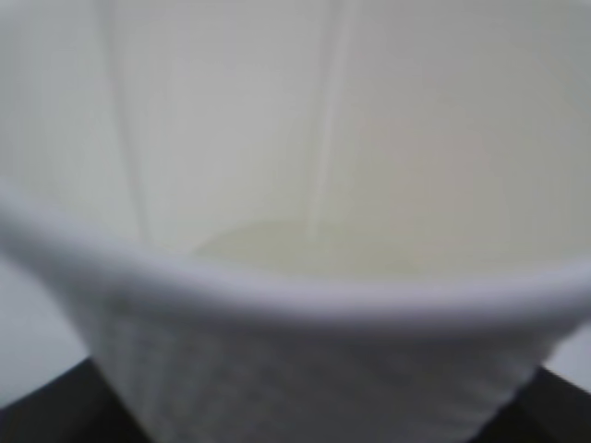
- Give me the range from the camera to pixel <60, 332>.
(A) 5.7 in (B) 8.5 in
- (B)
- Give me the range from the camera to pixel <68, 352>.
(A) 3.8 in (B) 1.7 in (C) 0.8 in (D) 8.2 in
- (D)
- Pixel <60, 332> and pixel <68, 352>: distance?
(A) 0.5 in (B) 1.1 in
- (A)
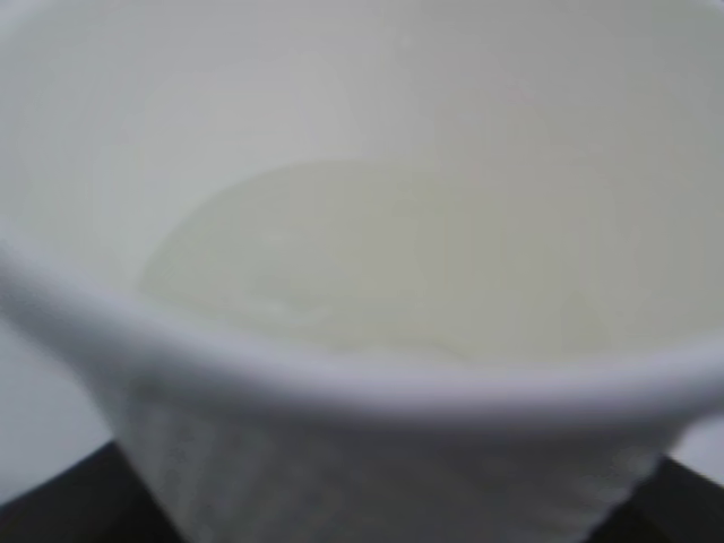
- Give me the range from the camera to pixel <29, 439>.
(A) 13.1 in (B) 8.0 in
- (B)
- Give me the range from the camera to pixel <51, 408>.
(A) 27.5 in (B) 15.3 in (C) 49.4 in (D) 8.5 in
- (D)
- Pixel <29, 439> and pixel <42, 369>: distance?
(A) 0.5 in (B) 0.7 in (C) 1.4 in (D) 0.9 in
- (C)
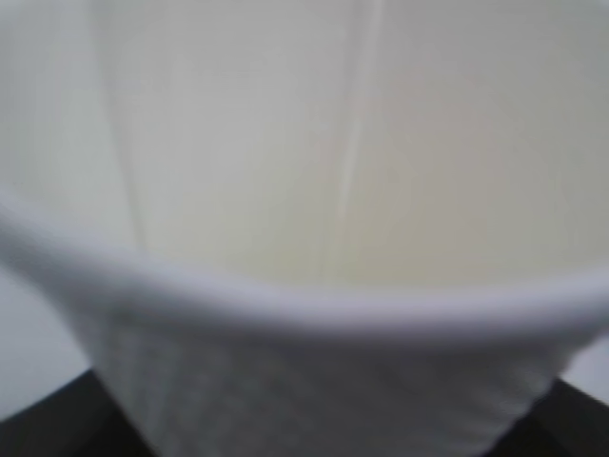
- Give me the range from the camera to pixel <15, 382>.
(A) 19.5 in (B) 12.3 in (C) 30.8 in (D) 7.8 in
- (D)
